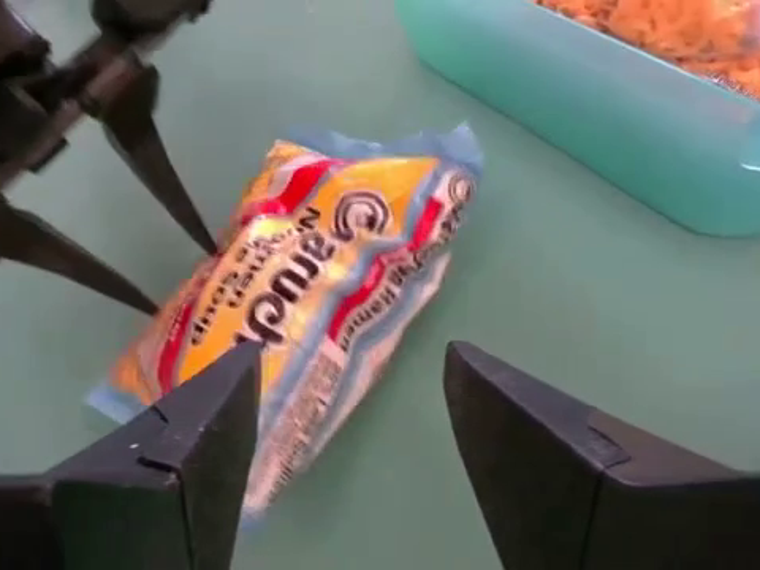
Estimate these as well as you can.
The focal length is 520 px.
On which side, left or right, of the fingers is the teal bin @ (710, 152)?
Right

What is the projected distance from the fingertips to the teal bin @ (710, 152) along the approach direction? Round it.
4 centimeters

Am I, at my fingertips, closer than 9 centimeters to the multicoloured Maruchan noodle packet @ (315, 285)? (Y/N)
Y

